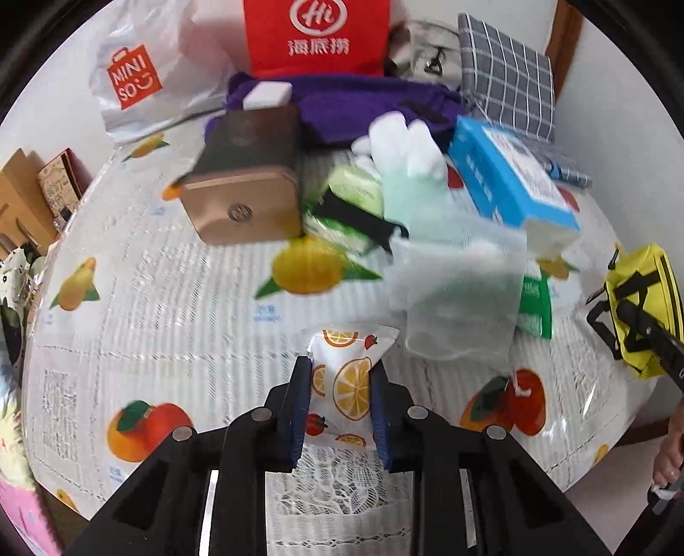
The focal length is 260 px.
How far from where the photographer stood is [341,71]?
1.040ft

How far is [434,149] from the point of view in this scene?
0.555 feet

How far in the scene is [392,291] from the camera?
0.172 metres

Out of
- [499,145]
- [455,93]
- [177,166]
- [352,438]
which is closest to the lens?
[352,438]

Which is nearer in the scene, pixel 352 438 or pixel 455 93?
pixel 352 438

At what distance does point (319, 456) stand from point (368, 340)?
7.6 cm

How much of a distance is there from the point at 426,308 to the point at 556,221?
14.1 cm

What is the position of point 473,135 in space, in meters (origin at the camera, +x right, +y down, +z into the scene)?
(0.136, -0.162, 0.202)

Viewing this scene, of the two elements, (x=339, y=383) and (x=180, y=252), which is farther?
(x=180, y=252)

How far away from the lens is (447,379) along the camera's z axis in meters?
0.153

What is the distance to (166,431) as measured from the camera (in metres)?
0.126

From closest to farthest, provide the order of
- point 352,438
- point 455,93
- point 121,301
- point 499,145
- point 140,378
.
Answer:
point 352,438, point 140,378, point 121,301, point 499,145, point 455,93

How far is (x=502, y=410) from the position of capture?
142 millimetres

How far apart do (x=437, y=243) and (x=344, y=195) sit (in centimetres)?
7.7

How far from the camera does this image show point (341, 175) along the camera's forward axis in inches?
7.96

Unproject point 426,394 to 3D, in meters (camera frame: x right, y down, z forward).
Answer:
(0.055, 0.060, 0.148)

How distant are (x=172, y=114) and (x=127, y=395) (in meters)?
0.395

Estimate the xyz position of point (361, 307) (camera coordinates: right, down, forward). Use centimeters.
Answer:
(1.6, 0.7, 17.2)

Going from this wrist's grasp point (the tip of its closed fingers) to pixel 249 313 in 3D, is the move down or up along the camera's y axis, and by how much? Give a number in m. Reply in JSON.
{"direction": "up", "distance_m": 0.024}

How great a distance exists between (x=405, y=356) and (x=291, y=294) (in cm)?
8.4

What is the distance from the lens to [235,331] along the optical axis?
0.160 metres

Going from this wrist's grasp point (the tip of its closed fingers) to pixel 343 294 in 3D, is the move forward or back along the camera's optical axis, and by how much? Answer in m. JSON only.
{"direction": "forward", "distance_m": 0.046}

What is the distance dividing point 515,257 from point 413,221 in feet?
0.260

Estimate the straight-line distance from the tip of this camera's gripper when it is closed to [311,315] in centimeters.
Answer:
4.7

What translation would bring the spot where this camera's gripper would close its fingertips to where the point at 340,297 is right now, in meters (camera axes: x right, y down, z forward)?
(0.002, -0.035, 0.044)

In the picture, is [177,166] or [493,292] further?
[177,166]

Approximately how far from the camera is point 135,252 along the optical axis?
18.7 cm
